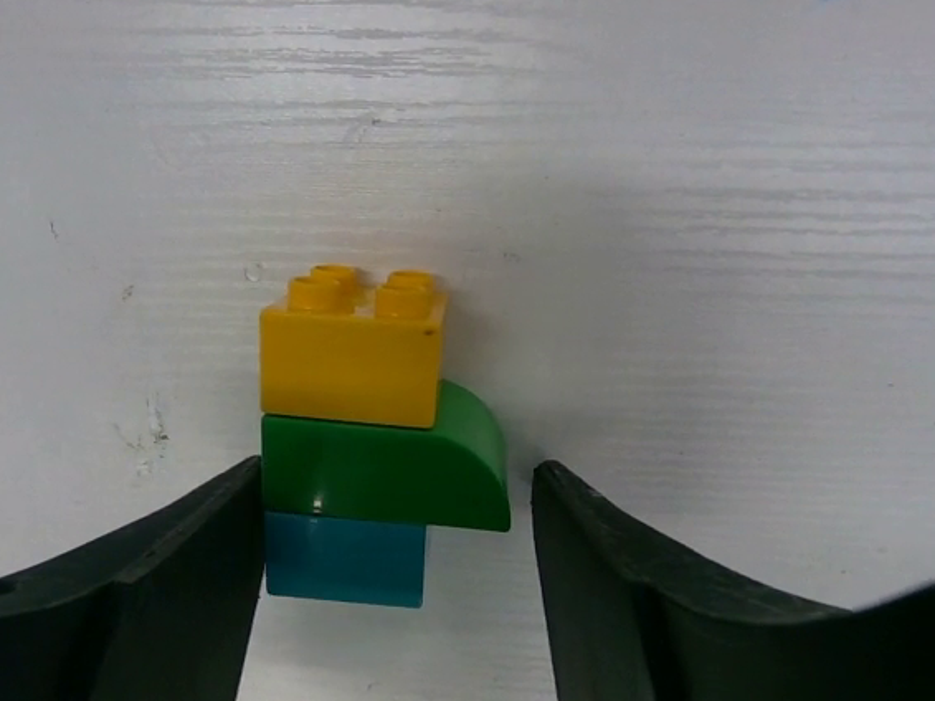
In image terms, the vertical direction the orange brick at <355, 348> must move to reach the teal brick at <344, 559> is down.
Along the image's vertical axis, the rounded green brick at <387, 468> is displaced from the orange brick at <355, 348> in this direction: down.
